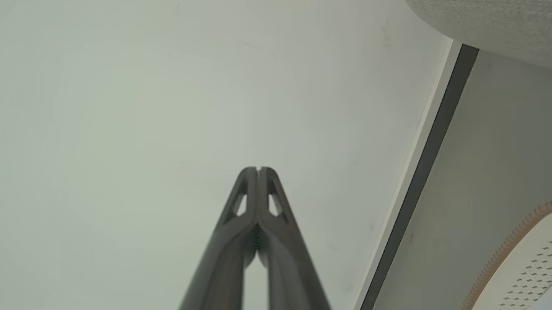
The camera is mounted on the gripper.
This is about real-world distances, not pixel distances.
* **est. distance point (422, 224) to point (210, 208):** 56 centimetres
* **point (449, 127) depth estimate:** 73 centimetres
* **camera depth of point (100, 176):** 68 centimetres
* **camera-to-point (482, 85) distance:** 64 centimetres
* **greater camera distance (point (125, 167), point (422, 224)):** Point (422, 224)
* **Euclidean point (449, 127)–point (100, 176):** 83 centimetres
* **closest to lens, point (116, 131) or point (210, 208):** Point (116, 131)
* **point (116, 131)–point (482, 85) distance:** 79 centimetres
